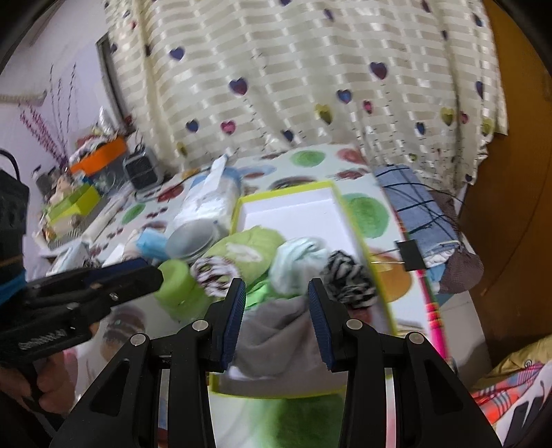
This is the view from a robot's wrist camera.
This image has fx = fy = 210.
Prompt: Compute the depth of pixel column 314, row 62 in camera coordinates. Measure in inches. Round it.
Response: 18 inches

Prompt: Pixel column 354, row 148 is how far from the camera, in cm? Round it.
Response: 48 centimeters

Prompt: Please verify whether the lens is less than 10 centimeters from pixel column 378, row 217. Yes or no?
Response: no

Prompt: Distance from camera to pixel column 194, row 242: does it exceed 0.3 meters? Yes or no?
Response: no

